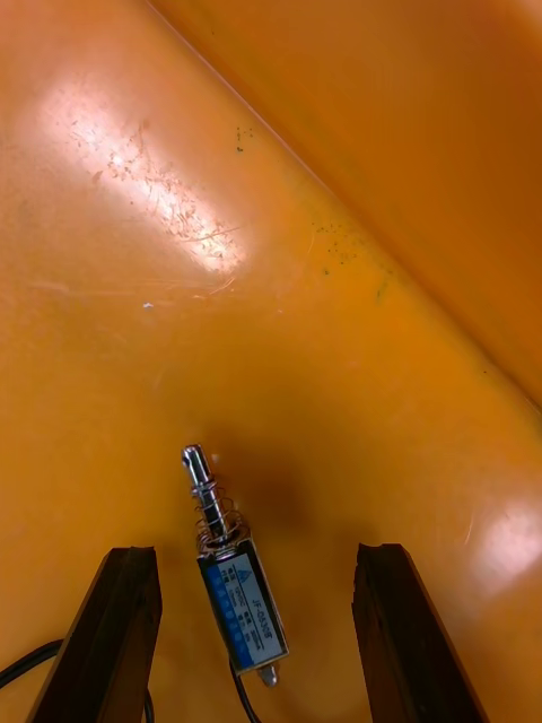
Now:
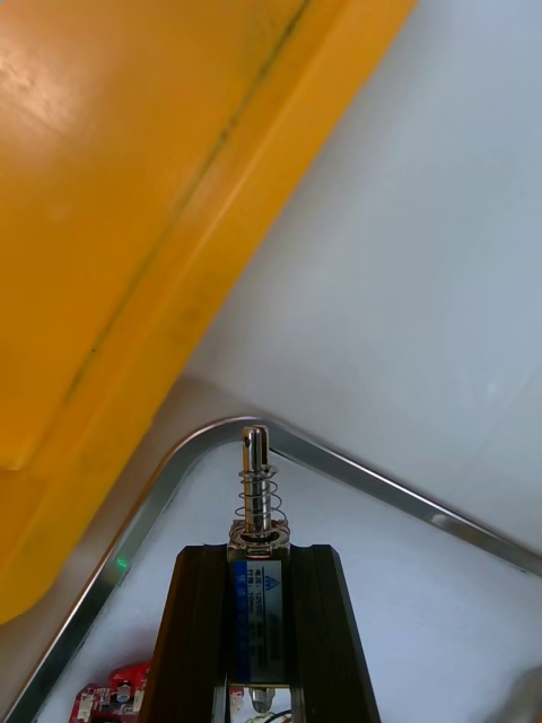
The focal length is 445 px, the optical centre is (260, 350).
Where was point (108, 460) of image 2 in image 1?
out of view
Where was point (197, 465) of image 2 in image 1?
out of view
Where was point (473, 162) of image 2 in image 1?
out of view
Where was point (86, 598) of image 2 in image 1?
out of view
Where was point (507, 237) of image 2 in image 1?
out of view
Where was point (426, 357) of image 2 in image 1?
out of view
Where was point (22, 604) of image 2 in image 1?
out of view
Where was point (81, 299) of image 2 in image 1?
out of view
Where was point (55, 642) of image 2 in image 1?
out of view
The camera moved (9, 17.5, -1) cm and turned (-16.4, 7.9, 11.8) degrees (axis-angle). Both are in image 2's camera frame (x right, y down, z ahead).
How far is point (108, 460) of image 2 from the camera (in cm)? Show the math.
Same point in image 1: out of view, so can't triangulate
Depth ≈ 13.8 cm
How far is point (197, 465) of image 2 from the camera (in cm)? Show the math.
Same point in image 1: out of view, so can't triangulate
Depth ≈ 21.8 cm
